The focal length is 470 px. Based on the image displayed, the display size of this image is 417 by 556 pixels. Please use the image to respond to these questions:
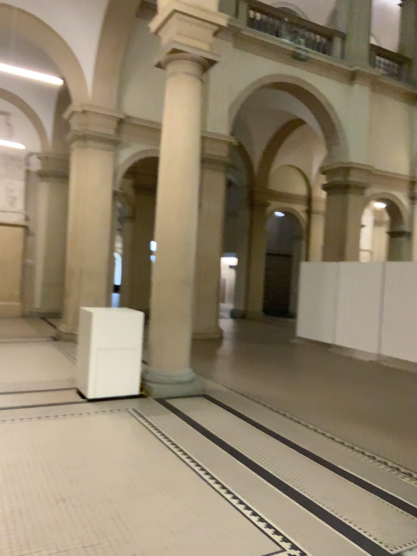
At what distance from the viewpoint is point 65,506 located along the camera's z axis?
288cm

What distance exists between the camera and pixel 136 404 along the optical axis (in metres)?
4.99

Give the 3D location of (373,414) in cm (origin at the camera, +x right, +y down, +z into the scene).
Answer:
(175, 148, 498)

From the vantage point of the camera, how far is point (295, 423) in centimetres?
466

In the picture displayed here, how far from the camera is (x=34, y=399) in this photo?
190 inches

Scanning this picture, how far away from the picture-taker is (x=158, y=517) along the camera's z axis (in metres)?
2.82

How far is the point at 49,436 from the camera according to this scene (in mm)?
3996

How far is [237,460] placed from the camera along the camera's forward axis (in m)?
3.70

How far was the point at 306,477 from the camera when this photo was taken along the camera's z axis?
11.3 feet

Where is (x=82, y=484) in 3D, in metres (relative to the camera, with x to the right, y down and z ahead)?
(-0.86, 1.42, 3.17)

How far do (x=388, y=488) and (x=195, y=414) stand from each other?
6.58 ft

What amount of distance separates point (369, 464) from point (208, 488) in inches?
55.5

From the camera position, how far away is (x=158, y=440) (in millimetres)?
4020

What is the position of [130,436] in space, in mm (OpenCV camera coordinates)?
(-694, 1406, 4090)
